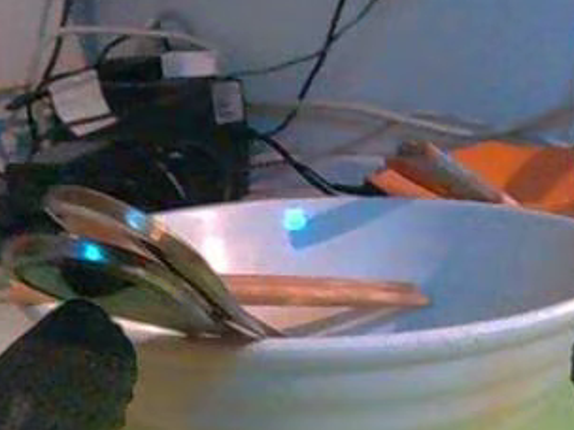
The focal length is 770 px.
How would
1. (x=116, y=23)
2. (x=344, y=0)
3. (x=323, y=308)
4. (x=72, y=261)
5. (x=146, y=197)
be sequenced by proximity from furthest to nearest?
(x=116, y=23) → (x=344, y=0) → (x=146, y=197) → (x=323, y=308) → (x=72, y=261)

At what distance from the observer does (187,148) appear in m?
0.63

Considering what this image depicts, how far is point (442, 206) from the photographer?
10.88 inches

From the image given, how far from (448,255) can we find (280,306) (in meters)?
0.07

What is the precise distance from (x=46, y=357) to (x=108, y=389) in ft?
0.04

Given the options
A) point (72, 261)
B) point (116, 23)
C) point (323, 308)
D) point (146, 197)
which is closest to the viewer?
point (72, 261)

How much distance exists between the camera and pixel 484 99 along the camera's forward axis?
0.58 meters

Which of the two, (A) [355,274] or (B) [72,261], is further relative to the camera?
(A) [355,274]

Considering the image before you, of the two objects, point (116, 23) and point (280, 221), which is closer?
point (280, 221)

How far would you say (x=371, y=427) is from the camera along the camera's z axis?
0.14 metres

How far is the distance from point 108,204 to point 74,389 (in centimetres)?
2.8

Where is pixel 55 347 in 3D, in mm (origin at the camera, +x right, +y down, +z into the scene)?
(-27, 16, 88)

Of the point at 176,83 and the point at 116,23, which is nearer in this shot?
the point at 176,83

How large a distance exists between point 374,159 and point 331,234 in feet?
1.18

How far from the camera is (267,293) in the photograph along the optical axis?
0.722 ft

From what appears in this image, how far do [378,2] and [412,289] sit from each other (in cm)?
40.4

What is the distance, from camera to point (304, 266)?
0.28 meters

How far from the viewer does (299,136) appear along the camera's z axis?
0.68 m

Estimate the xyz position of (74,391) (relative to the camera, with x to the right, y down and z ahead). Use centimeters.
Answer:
(-2.4, 2.0, 8.4)

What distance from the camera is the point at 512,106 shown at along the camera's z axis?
57.1 centimetres

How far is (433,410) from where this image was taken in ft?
0.47

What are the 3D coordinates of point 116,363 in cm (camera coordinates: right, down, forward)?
(-2.2, 1.9, 9.6)
